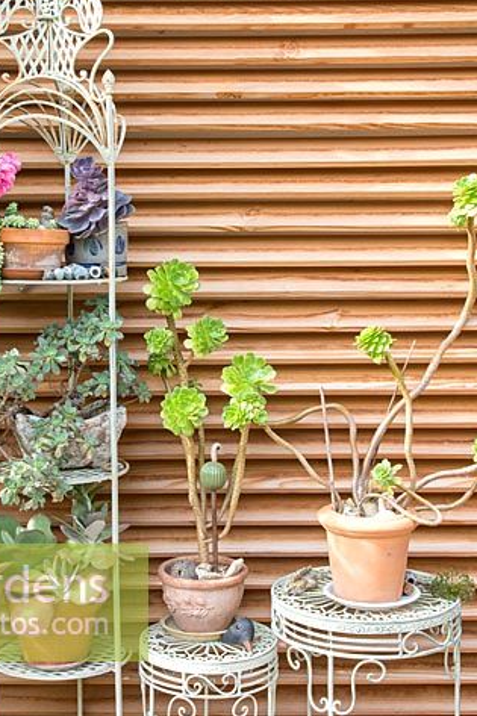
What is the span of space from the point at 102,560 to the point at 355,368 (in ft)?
3.11

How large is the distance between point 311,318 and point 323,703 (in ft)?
3.66

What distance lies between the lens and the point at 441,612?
3.08 m

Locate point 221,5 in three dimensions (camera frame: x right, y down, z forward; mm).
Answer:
(-48, -1025, 3438)

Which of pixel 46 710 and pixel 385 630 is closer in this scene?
pixel 385 630

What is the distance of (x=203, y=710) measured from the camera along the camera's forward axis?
356 cm

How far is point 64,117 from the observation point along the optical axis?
3.33m

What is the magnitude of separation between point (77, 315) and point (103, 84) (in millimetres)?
731

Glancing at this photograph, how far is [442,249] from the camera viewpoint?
353 centimetres

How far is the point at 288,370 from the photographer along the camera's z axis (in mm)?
3543

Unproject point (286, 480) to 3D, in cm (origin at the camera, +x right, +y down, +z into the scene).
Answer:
(14, 36, 355)

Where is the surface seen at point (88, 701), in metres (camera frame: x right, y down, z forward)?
(-0.45, 1.02, 3.57)

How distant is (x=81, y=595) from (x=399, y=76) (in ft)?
5.67

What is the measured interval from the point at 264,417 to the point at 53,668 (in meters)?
0.88

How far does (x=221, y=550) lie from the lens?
3.54 meters

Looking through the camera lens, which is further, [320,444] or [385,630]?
[320,444]

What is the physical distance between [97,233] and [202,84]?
610mm

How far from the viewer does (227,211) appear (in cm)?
349

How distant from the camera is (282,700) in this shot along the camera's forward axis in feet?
11.7

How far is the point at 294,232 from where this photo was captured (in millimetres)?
3493

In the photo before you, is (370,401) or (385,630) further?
(370,401)
